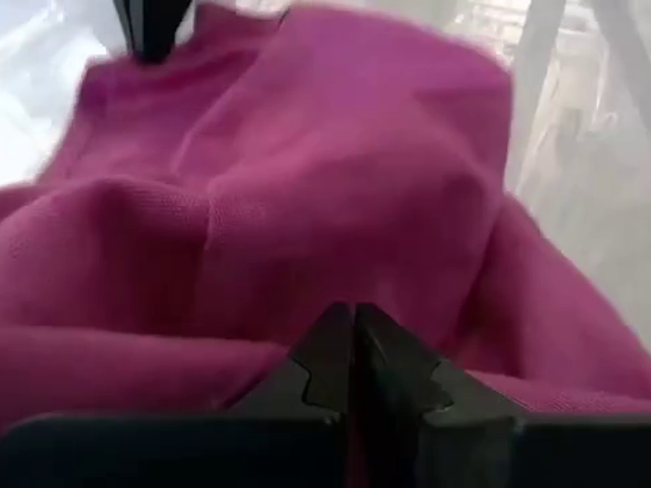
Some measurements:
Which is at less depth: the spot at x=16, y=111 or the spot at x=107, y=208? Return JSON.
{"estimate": "spot at x=107, y=208"}
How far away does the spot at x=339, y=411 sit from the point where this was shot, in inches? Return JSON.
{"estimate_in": 2.3}
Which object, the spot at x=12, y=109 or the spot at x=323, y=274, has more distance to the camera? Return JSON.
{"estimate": "spot at x=12, y=109"}
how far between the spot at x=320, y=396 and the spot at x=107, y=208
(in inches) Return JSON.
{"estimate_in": 3.4}
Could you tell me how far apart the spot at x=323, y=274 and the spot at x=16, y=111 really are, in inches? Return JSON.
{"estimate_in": 8.3}
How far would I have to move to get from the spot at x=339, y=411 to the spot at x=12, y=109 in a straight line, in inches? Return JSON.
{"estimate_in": 10.2}
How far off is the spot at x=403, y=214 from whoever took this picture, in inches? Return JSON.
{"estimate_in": 5.0}
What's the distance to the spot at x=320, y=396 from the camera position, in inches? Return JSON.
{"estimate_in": 2.4}
